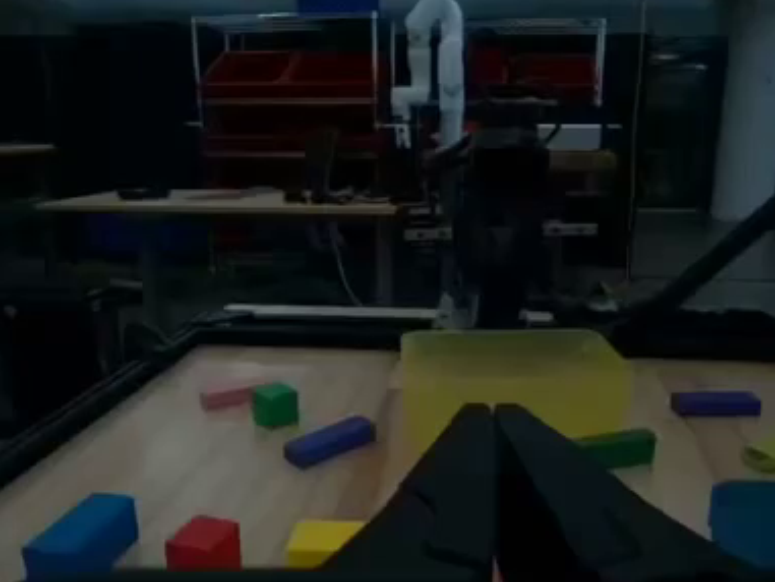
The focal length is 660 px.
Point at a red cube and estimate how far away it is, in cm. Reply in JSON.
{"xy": [202, 550], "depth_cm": 36.6}
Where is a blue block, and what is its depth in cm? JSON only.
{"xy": [84, 542], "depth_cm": 37.5}
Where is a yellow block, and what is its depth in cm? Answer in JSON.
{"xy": [320, 536], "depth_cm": 37.5}
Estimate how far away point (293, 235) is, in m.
3.620
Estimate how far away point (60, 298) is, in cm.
227.8
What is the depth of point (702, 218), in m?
4.515
